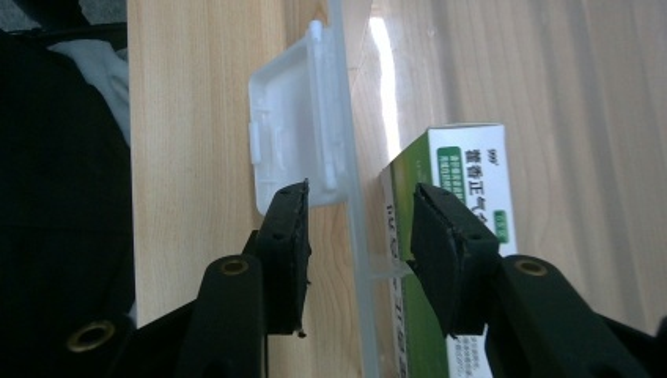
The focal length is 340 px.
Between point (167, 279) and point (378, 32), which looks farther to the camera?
point (378, 32)

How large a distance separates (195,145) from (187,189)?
0.028 metres

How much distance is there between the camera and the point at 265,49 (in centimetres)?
22.5

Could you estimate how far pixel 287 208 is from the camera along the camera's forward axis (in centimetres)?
8.8

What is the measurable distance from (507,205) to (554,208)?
12.8 centimetres

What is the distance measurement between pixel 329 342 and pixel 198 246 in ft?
0.320

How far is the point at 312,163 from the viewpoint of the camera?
5.37 inches

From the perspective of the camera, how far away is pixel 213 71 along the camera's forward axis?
222mm

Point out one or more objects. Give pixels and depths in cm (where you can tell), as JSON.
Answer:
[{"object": "white latch", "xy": [294, 145], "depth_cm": 15.1}, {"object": "green-and-white carton", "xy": [460, 196]}]

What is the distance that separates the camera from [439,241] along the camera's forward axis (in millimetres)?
80

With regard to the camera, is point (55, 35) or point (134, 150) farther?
point (55, 35)

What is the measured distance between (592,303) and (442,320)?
0.631 ft

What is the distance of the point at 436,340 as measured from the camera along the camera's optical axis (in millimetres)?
110

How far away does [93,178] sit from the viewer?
0.866 feet

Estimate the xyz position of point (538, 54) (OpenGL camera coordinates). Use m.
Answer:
(0.140, 0.091, -0.230)

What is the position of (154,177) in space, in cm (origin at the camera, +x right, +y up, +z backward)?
(-11.1, 0.7, -21.2)

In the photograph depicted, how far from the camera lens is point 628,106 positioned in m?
0.227

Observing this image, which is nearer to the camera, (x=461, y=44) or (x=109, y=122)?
(x=461, y=44)
